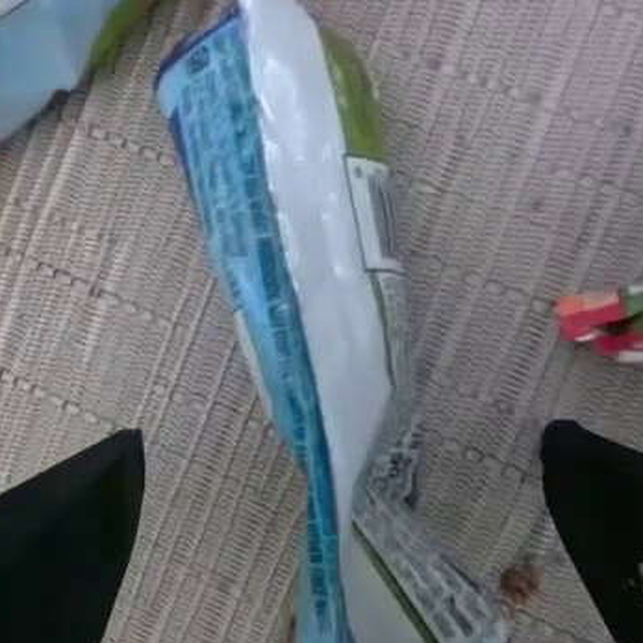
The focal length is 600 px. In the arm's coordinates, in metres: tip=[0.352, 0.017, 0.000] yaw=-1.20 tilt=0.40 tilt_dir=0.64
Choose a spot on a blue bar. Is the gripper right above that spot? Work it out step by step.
Blue bar: at (282, 280)
Spot straight below the gripper: (338, 443)
Gap right in the image: about -0.008 m
Gap up in the image: about 0.028 m
Image right, in the arm's axes = (cos(yaw), sin(yaw)) = (cos(-1.20), sin(-1.20)) = (0.362, -0.932)
Image up, in the arm's axes = (-sin(yaw), cos(yaw)) = (0.932, 0.362)
Move = gap right * image right + gap up * image up = -0.008 * (0.362, -0.932) + 0.028 * (0.932, 0.362) = (0.023, 0.018) m
New position = tip + move = (0.352, 0.017) + (0.023, 0.018) = (0.375, 0.035) m
Length of the move = sqrt(0.023^2 + 0.018^2) = 0.029 m
Lined up (within 0.02 m)? 0.029 >= 0.02, so no
